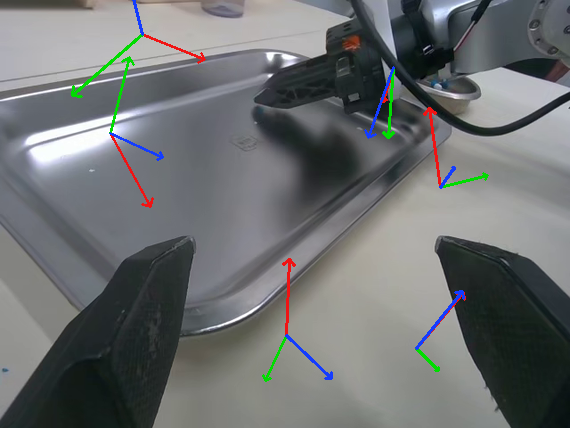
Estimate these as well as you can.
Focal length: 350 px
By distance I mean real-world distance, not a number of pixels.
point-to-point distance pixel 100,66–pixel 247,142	19.0cm
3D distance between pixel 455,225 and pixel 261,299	15.2cm
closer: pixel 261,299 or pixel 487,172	Pixel 261,299
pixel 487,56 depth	24.0cm
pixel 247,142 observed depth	25.5cm
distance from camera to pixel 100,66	33.0cm
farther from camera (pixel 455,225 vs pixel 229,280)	Pixel 455,225
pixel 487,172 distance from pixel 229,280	23.7cm
